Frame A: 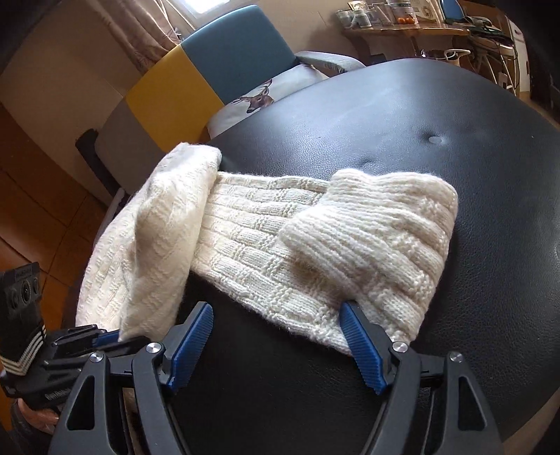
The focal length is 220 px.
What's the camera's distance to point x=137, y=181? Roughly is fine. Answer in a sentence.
The estimated depth of point x=137, y=181 from the camera is 0.93 meters.
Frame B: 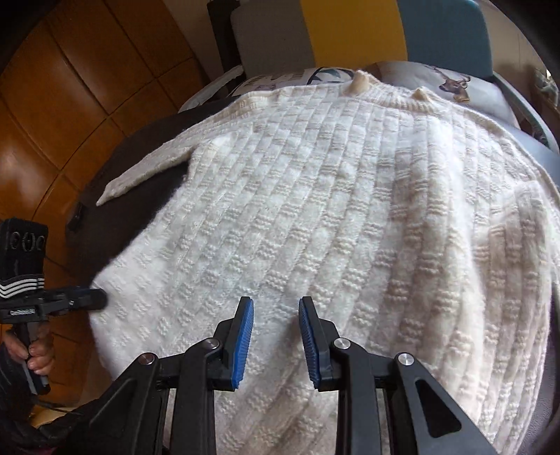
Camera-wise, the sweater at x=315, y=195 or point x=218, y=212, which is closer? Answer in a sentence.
Between the sweater at x=315, y=195 and point x=218, y=212, the one more in the foreground is the sweater at x=315, y=195.
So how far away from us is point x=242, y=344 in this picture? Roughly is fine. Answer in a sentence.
The camera depth at point x=242, y=344 is 0.08 meters.
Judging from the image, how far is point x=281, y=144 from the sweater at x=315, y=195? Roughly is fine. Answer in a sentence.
Taking depth into account, point x=281, y=144 and the sweater at x=315, y=195 are 0.09 meters apart.
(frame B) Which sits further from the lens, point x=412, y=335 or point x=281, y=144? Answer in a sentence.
For point x=281, y=144 versus point x=412, y=335, the deeper object is point x=281, y=144.
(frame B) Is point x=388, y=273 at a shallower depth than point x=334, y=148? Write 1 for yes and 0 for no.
1
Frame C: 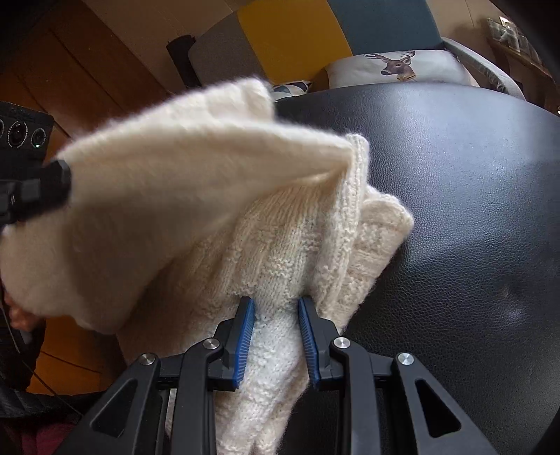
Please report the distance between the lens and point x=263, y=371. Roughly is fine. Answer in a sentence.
Point x=263, y=371 lies at roughly 0.10 meters from the camera.
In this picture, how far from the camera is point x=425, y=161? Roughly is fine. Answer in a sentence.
Looking through the camera, point x=425, y=161 is about 0.14 meters away.
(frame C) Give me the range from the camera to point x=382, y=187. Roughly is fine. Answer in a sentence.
Point x=382, y=187 appears at a camera distance of 0.15 meters.
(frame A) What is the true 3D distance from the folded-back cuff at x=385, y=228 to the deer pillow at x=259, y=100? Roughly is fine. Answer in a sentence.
The direct distance between the folded-back cuff at x=385, y=228 and the deer pillow at x=259, y=100 works out to 0.71 meters.
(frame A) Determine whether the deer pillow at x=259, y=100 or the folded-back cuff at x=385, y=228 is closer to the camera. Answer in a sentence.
Comparing the deer pillow at x=259, y=100 with the folded-back cuff at x=385, y=228, the nearer to the camera is the folded-back cuff.
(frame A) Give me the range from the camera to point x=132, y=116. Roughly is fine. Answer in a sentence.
From where the picture was taken, point x=132, y=116 is about 0.71 meters away.
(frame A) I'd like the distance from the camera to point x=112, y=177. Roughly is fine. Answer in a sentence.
The distance from the camera to point x=112, y=177 comes out to 0.91 meters.
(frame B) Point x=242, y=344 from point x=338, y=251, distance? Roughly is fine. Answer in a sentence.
Measured point to point, point x=242, y=344 and point x=338, y=251 are 0.08 meters apart.
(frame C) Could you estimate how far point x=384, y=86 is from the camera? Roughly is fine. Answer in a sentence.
The camera depth at point x=384, y=86 is 0.23 meters.
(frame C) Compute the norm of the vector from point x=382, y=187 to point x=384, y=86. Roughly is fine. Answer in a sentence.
The actual distance between point x=382, y=187 and point x=384, y=86 is close to 0.22 meters.
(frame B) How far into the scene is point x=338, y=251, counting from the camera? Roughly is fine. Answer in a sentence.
Relative to the camera, point x=338, y=251 sits at a depth of 0.13 meters.
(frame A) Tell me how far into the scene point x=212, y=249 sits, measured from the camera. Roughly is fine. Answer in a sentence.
The z-distance from the camera to point x=212, y=249 is 0.19 meters.
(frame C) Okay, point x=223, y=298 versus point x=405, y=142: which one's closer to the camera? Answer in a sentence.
Looking at point x=223, y=298 and point x=405, y=142, what sits nearer the lens is point x=223, y=298.
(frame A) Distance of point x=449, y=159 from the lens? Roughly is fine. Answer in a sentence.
The z-distance from the camera to point x=449, y=159 is 0.13 meters.
